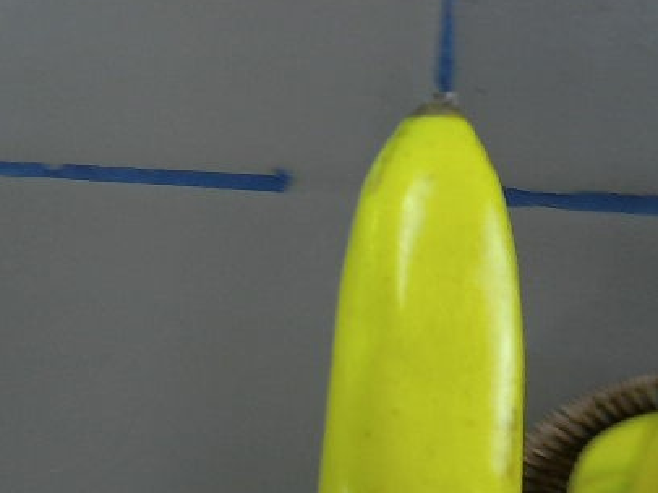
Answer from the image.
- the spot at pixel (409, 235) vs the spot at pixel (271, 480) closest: The spot at pixel (409, 235)
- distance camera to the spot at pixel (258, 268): 45.3 centimeters
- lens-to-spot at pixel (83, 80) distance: 51.6 centimeters
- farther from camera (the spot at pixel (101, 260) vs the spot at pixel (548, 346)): The spot at pixel (101, 260)
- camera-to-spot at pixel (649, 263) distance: 37.3 centimeters
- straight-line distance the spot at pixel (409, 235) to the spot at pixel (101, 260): 39.5 centimeters
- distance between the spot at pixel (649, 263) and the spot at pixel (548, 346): 6.4 centimeters
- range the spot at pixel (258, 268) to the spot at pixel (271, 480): 12.6 centimeters
